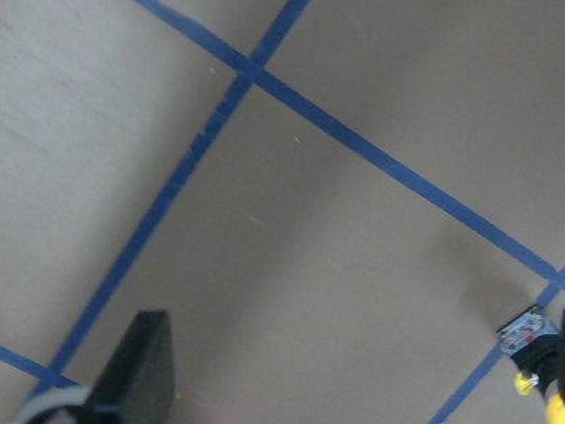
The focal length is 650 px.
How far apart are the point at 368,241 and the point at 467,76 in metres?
0.12

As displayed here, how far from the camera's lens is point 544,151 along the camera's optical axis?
0.38 meters

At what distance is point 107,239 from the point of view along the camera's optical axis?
0.40 meters

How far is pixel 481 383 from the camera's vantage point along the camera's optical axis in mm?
445

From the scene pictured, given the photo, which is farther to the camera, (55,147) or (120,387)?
(55,147)

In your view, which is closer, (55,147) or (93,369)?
(55,147)

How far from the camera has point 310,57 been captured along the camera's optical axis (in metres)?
0.35

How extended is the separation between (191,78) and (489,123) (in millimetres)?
175

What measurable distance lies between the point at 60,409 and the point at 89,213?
0.29 metres

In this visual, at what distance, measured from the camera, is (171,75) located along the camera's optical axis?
35.7 cm

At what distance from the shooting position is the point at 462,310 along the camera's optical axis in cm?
42.3

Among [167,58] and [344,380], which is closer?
[167,58]

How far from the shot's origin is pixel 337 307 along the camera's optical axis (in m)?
0.42

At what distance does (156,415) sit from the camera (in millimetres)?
136

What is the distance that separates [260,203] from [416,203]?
9.5 centimetres

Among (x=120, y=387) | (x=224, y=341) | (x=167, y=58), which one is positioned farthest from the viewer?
(x=224, y=341)

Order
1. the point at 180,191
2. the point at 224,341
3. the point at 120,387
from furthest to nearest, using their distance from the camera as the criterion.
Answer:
1. the point at 224,341
2. the point at 180,191
3. the point at 120,387

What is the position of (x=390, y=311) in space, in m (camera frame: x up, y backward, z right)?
(-0.064, -0.422, 0.070)

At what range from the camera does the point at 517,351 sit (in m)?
0.41

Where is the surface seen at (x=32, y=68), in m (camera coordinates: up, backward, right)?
(0.078, -0.354, -0.136)

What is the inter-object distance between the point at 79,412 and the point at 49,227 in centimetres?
30.4

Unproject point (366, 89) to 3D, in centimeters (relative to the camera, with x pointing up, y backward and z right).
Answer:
(7.0, -36.3, 4.8)

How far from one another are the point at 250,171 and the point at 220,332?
111 millimetres
